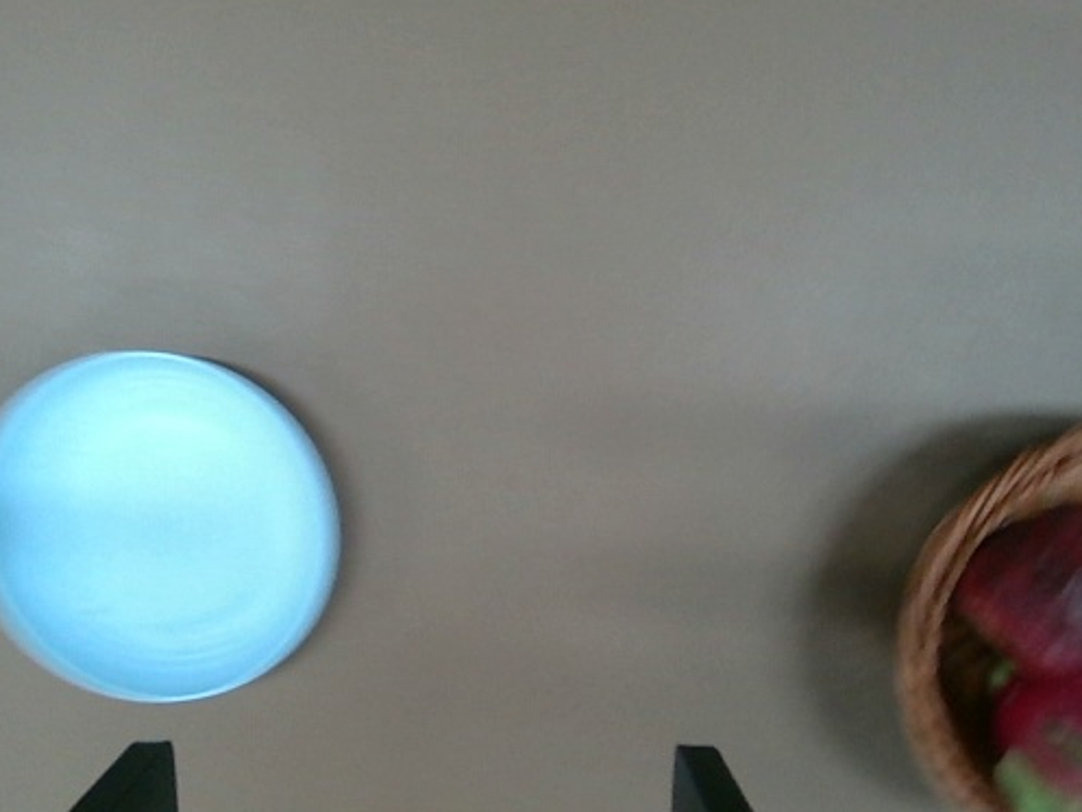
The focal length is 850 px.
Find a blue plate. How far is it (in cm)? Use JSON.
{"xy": [153, 514], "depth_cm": 48.1}
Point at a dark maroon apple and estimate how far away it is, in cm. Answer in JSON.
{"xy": [1052, 586], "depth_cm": 39.0}
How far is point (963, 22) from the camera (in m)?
0.44
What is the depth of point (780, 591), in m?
0.50
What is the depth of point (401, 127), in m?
0.45
